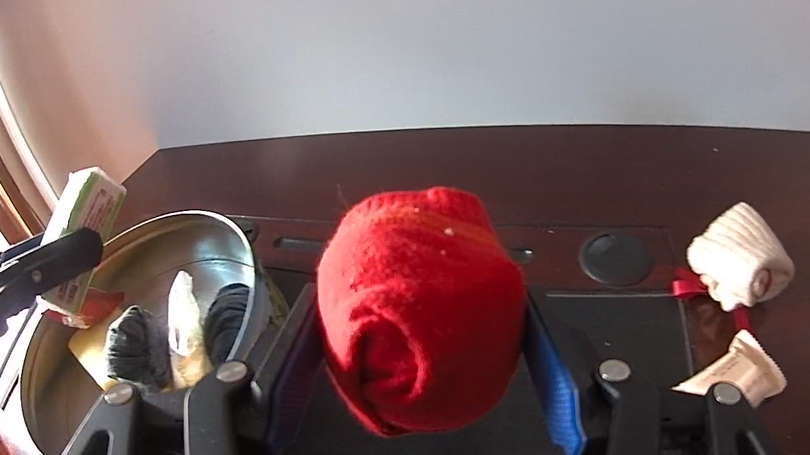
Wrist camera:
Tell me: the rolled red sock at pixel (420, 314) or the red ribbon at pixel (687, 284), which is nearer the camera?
It's the rolled red sock.

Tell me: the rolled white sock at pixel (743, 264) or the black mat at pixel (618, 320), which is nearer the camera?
It's the rolled white sock.

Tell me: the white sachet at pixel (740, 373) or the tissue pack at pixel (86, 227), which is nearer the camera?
It's the tissue pack.

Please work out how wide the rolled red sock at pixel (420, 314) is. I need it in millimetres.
Somewhere near 50 millimetres.

